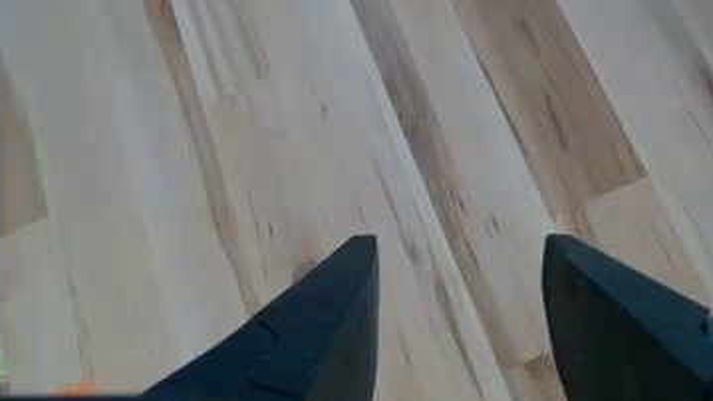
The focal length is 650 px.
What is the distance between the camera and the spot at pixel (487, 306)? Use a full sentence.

The spot at pixel (487, 306) appears at a camera distance of 0.270 m.

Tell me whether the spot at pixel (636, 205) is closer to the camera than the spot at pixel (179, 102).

Yes.

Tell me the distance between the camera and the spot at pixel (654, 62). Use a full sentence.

The range from the camera to the spot at pixel (654, 62) is 0.266 m.

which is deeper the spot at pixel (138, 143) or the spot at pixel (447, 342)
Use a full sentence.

Of the spot at pixel (138, 143) and the spot at pixel (447, 342), the one farther from the camera is the spot at pixel (138, 143).

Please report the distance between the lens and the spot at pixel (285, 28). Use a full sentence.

The depth at the spot at pixel (285, 28) is 0.320 m.

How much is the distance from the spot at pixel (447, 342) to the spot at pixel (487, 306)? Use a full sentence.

A string stretched from the spot at pixel (447, 342) to the spot at pixel (487, 306) would measure 0.022 m.

